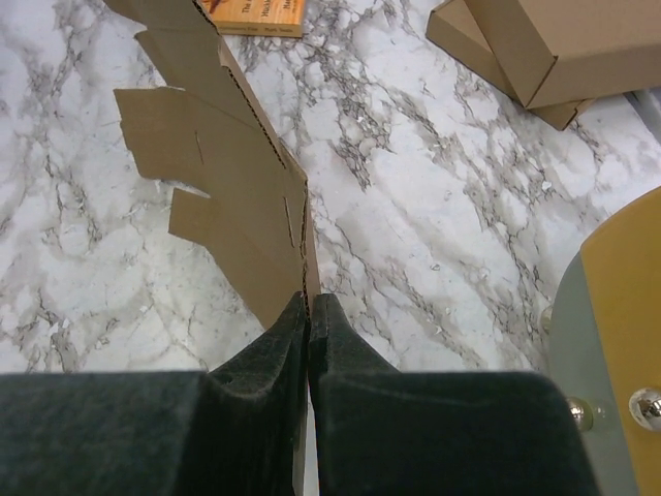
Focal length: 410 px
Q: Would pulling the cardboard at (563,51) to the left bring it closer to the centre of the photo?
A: Yes.
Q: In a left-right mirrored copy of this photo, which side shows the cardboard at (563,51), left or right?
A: Left.
